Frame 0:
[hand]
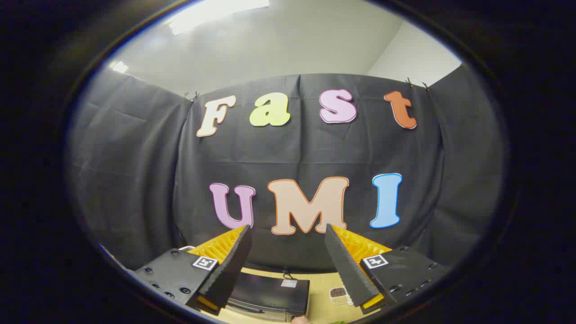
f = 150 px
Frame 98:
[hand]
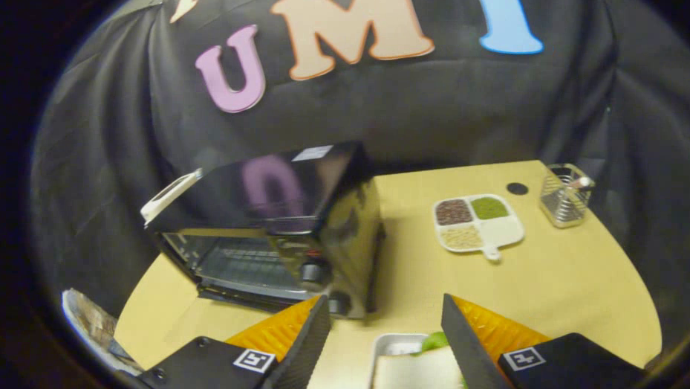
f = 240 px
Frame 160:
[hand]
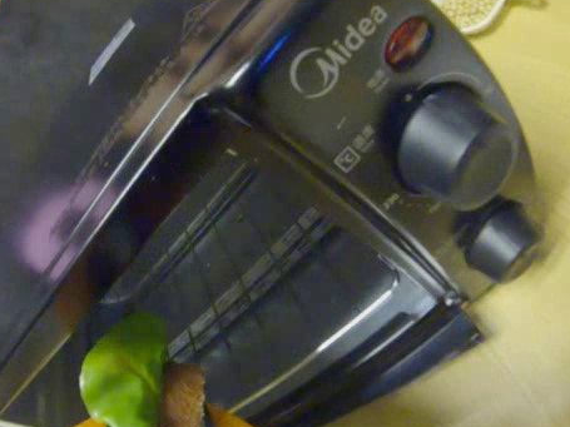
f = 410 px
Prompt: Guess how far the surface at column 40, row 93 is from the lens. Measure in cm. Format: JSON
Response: {"value_cm": 45.3}

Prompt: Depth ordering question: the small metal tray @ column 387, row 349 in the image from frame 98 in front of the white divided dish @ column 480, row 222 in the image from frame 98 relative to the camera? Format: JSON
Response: {"value": true}

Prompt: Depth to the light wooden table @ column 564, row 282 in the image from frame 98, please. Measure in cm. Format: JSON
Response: {"value_cm": 21.0}

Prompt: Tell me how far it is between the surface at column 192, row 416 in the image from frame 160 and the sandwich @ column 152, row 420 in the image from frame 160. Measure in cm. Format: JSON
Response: {"value_cm": 1.3}

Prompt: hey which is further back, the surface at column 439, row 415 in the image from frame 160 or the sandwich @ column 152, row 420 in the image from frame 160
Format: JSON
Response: {"value": "surface at column 439, row 415 in the image from frame 160"}

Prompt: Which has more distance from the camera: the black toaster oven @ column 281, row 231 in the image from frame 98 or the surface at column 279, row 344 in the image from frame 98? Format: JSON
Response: {"value": "black toaster oven @ column 281, row 231 in the image from frame 98"}

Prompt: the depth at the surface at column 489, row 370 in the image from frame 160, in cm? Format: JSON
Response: {"value_cm": 18.5}

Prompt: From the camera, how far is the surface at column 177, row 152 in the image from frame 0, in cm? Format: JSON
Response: {"value_cm": 82.0}

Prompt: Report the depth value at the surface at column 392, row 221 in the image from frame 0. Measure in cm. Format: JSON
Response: {"value_cm": 54.3}

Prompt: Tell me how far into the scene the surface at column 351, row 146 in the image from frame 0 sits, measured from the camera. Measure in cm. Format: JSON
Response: {"value_cm": 61.7}

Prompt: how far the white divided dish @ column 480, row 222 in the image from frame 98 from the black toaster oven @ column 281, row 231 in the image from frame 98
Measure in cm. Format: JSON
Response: {"value_cm": 31.9}

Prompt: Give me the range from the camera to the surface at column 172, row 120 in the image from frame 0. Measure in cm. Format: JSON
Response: {"value_cm": 77.4}

